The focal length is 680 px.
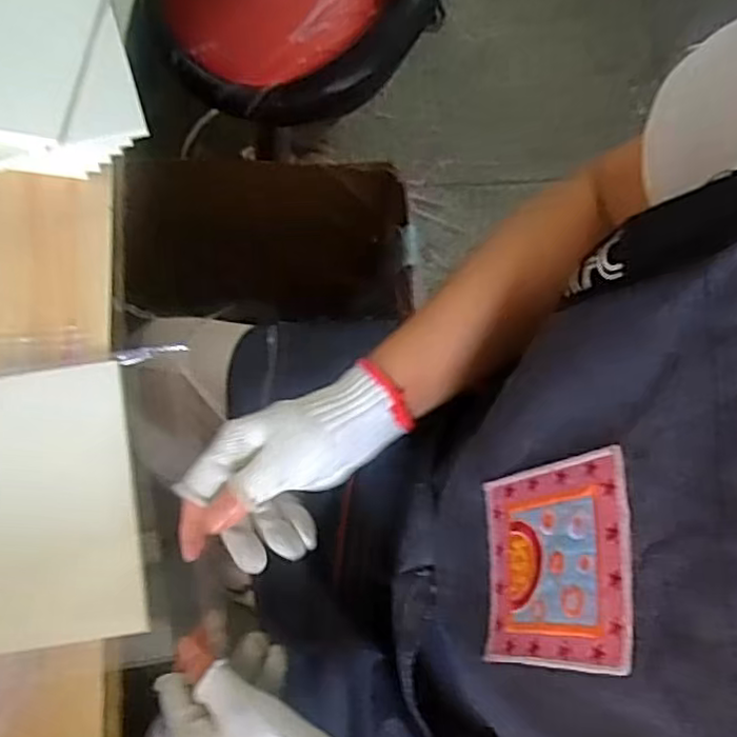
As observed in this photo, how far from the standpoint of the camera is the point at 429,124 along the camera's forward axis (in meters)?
1.58

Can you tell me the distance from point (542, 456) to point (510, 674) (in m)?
0.09

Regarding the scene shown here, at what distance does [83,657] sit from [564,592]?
0.990ft

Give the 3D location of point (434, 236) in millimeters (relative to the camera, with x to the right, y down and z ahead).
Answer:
(129, -271, 1515)

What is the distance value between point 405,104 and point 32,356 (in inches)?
50.89

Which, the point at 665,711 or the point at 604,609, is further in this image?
the point at 604,609

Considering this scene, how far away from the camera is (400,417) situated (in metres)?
0.41

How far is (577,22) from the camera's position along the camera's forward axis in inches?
67.88

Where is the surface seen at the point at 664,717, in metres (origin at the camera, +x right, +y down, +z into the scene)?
(0.092, 0.111, 0.218)

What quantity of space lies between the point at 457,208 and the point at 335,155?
0.962ft

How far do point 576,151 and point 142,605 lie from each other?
148.4 centimetres

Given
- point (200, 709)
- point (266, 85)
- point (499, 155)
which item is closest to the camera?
point (200, 709)

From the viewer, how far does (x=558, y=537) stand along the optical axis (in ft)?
0.92

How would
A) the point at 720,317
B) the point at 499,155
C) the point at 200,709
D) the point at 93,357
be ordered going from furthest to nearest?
the point at 499,155 > the point at 93,357 > the point at 200,709 > the point at 720,317

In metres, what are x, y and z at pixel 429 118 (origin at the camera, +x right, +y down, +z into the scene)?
(0.119, -0.536, 1.590)

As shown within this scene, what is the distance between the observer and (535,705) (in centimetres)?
26.3

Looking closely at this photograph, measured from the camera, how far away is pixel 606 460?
26.7 cm

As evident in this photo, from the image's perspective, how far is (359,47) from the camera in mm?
899

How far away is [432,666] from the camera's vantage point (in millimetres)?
403

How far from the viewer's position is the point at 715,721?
204 mm

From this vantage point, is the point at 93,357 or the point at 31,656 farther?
the point at 93,357

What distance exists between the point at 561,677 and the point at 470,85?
155.7 centimetres

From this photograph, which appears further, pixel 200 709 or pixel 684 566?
pixel 200 709
